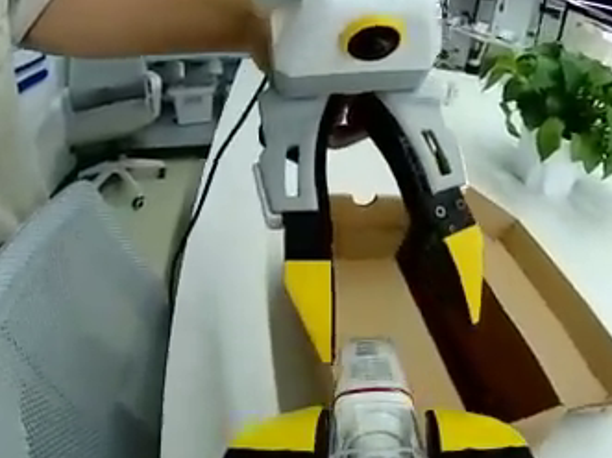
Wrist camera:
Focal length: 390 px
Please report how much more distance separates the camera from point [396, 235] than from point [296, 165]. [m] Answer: It's 0.265 metres farther away.
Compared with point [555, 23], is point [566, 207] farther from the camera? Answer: no
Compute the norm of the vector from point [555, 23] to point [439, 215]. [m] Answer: My estimate is 7.043 metres.
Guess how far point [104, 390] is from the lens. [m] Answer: Close to 0.290 metres.
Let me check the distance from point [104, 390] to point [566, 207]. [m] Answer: Estimated: 0.774 metres.
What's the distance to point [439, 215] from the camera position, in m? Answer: I'd say 0.179 metres.
